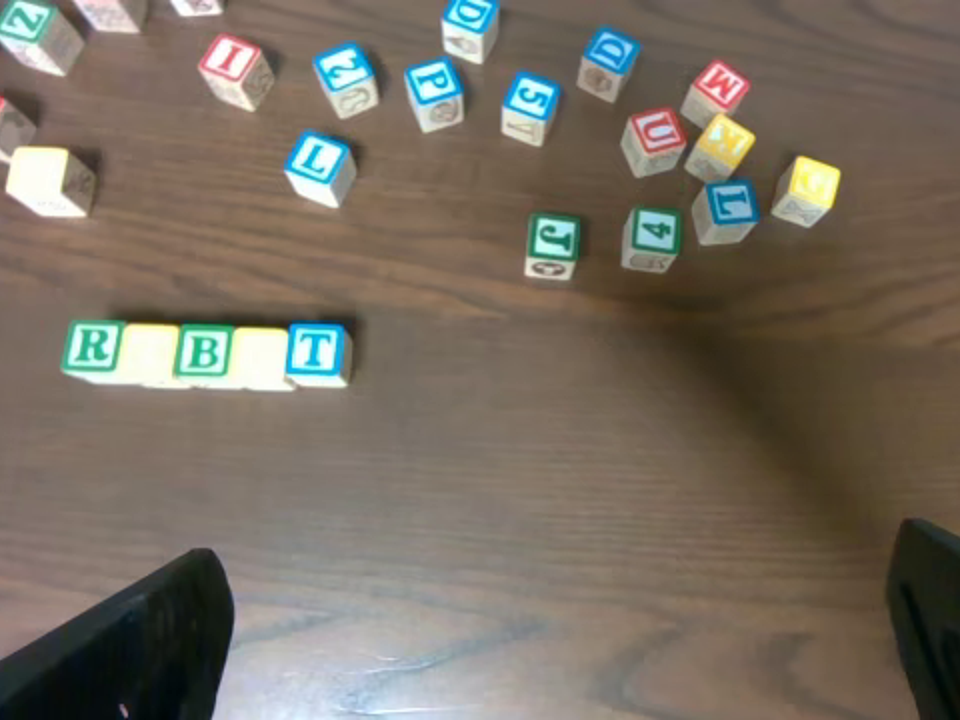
Question: sideways offset the plain yellow-faced cube at pixel (147, 355) vs gripper
Answer in a sentence.
Answer: With respect to the gripper tips, the lateral displacement of the plain yellow-faced cube at pixel (147, 355) is 22.0 cm to the left.

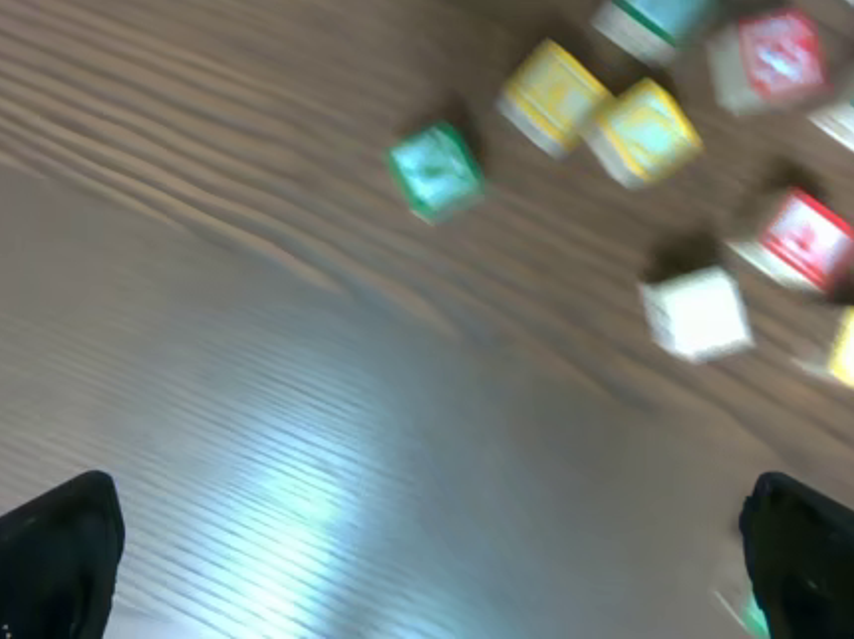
Question: sideways offset the green cube at pixel (435, 169) vs gripper
Answer in a sentence.
Answer: With respect to the gripper tips, the lateral displacement of the green cube at pixel (435, 169) is 0.5 cm to the right.

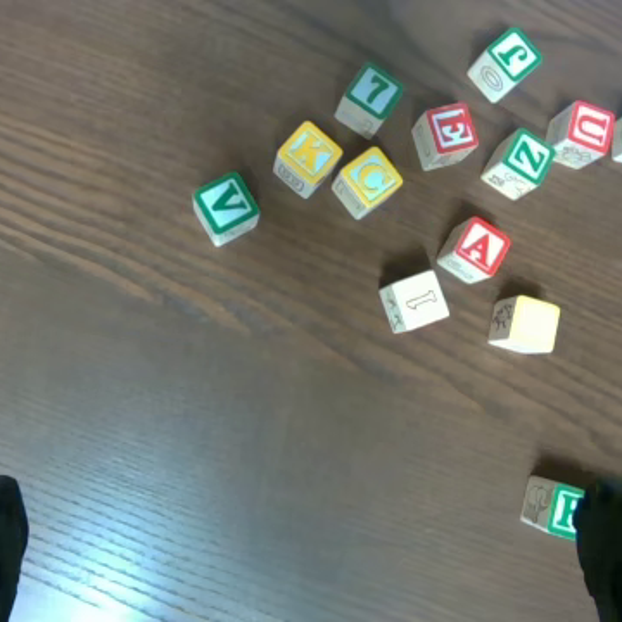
Question: sideways offset the pale unlettered cube vs gripper
Answer in a sentence.
Answer: With respect to the gripper tips, the lateral displacement of the pale unlettered cube is 14.4 cm to the right.

